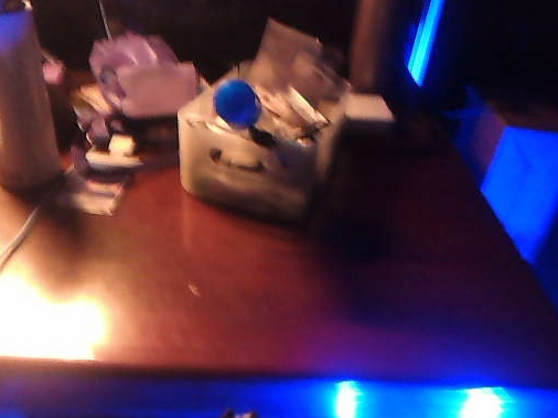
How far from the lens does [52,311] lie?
1.332 ft

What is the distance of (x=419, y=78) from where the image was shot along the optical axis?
1.040 m

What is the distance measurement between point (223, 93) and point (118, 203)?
0.598ft

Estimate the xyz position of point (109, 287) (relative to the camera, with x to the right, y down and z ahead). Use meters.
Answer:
(-0.145, 0.067, 0.432)

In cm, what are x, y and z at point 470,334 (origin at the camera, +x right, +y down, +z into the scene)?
(16.3, 10.7, 42.1)

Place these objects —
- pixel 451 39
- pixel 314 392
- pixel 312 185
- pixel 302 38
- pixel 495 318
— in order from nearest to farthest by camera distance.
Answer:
pixel 314 392, pixel 495 318, pixel 312 185, pixel 302 38, pixel 451 39

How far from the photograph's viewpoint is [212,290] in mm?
439

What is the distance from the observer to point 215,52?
86.8cm

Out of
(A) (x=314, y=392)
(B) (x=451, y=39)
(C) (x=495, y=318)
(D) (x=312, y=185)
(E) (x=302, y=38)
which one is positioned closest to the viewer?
(A) (x=314, y=392)

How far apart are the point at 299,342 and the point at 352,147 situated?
354 mm

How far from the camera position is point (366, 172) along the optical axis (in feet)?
2.073

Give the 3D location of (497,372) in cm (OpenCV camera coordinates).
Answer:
(17.3, 12.9, 39.2)

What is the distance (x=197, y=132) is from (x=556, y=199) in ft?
1.824

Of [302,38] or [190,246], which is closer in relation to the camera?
[190,246]

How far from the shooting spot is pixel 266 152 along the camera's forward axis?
19.48 inches

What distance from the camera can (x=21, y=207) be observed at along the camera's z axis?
1.686 ft

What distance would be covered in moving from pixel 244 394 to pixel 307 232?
19.1 cm

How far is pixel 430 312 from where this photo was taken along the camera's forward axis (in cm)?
43.8

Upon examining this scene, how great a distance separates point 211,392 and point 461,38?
35.50 inches

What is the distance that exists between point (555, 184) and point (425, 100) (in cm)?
24.0

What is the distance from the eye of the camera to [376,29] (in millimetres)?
742

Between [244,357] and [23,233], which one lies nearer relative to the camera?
[244,357]

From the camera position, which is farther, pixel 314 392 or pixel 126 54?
pixel 126 54
